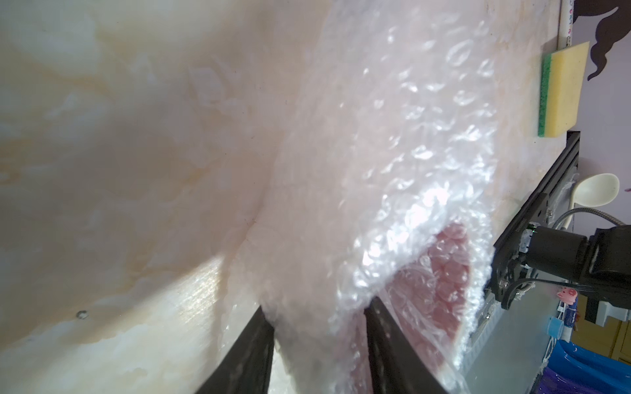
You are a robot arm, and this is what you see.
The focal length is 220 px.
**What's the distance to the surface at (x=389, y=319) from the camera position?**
About 0.078 metres

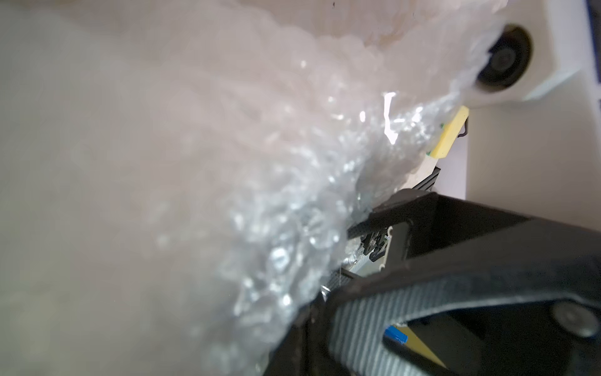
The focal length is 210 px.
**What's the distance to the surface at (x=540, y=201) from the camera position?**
About 0.085 metres

